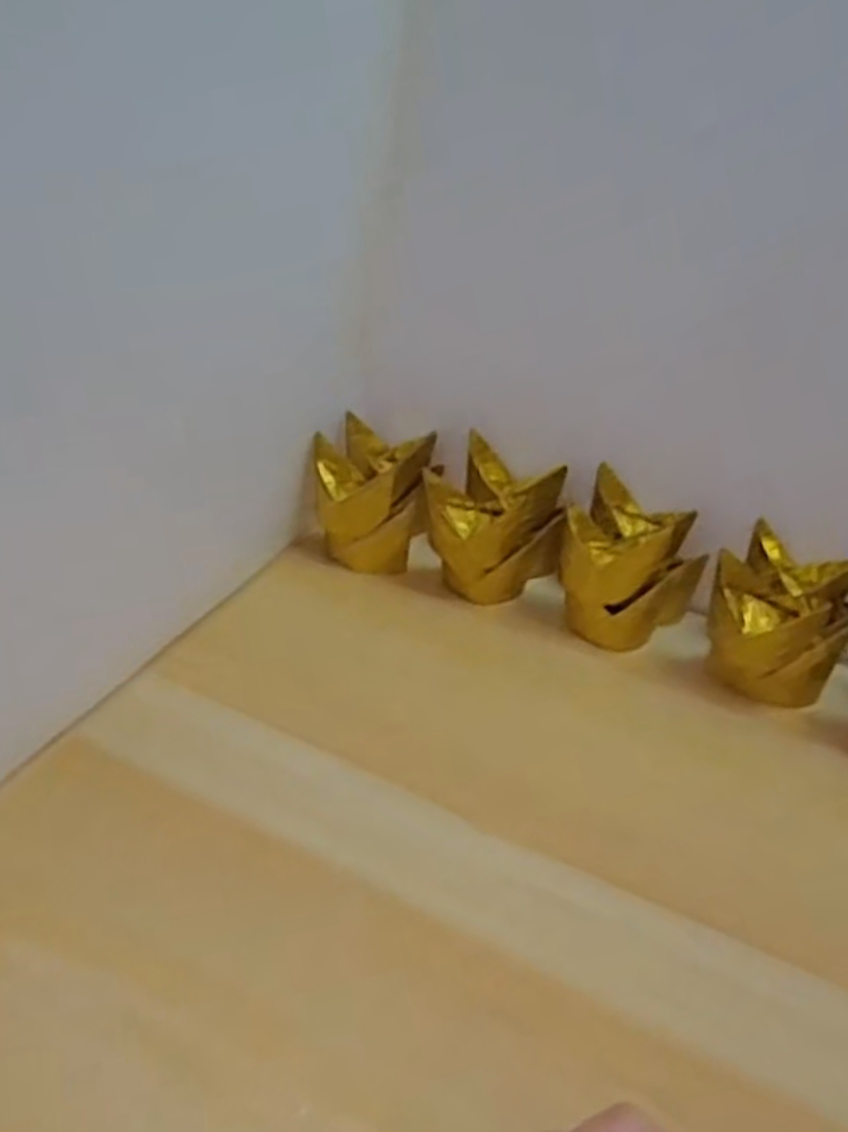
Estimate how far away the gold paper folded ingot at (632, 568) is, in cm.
52.1
